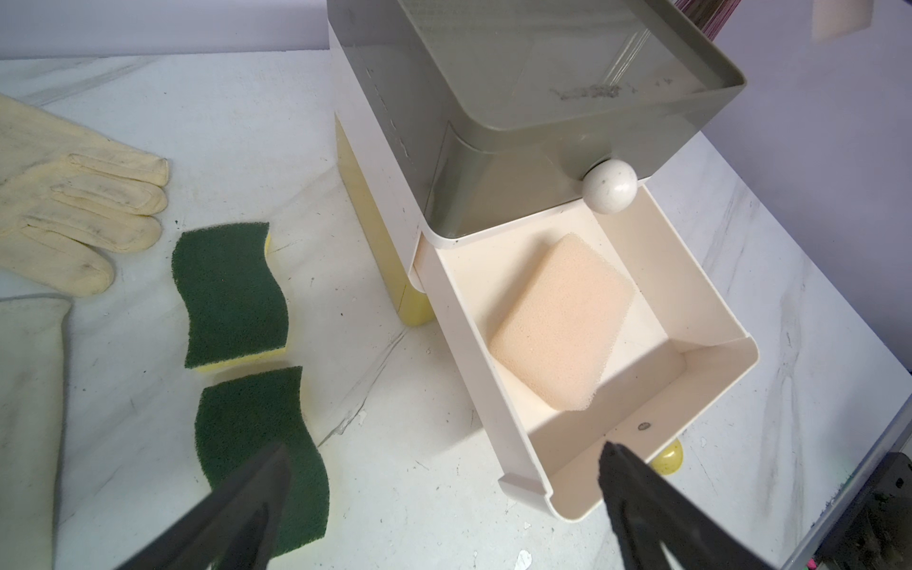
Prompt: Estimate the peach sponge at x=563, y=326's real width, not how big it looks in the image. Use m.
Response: Best guess: 0.076 m.

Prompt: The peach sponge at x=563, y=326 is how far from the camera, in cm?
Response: Maybe 23.2 cm.

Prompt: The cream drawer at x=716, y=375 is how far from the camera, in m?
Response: Maybe 0.237 m.

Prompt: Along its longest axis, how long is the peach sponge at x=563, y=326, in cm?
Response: Looks like 11.5 cm.

